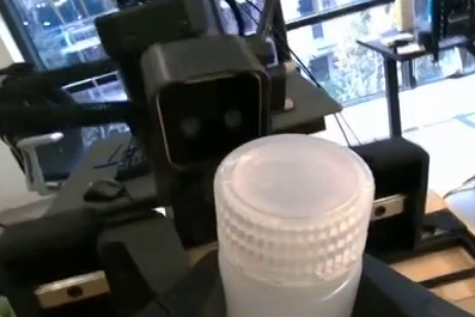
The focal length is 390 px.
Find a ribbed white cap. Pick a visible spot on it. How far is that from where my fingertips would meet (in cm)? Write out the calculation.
Where the fingertips would meet: pixel (287, 264), depth ~ 10.9 cm
Ribbed white cap: pixel (293, 181), depth ~ 7.9 cm
Forward = object depth - fingertip depth = 7.9 - 10.9 = -3.0 cm
Right of the fingertips ~ -0.2 cm
Down from the fingertips ~ -2.2 cm
Total distance = sqrt(forward**2 + right**2 + down**2) = sqrt((-3.0)**2 + (-0.2)**2 + (-2.2)**2) = 3.7 cm
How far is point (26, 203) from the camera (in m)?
3.350
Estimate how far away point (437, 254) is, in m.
0.612
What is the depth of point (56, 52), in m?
3.234
